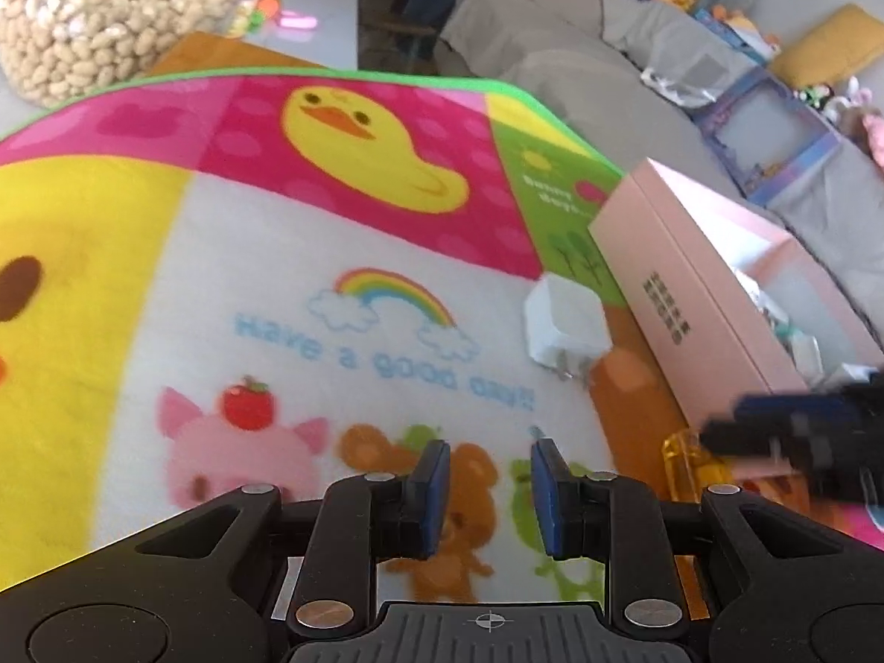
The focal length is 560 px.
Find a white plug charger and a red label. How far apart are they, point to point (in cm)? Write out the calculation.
White plug charger: at (565, 329), depth ~ 24.9 cm
Red label: at (684, 460), depth ~ 24.3 cm
Offset across the image ~ 8.4 cm
Depth offset = 24.9 - 24.3 = 0.6 cm
Straight-line distance = sqrt(offset across the image**2 + depth offset**2) = sqrt(8.4**2 + 0.6**2) = 8.4 cm
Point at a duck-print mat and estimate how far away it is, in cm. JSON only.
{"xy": [189, 243], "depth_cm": 19.4}
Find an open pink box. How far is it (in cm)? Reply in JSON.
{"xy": [681, 266], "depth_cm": 30.4}
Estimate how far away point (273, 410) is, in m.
0.168
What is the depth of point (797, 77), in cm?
129.5
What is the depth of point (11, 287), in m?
0.140
